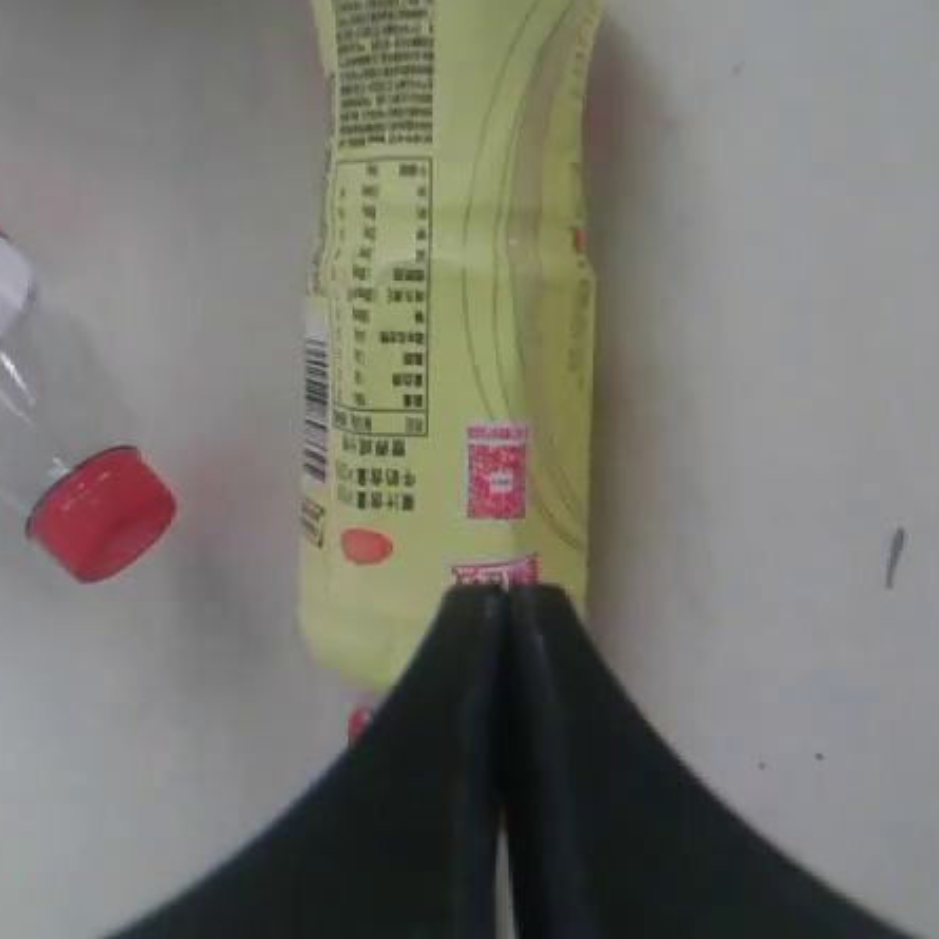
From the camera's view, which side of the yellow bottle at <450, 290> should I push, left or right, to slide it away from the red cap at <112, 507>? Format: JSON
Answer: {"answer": "left"}
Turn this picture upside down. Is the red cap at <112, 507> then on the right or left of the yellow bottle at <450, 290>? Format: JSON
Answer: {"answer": "right"}
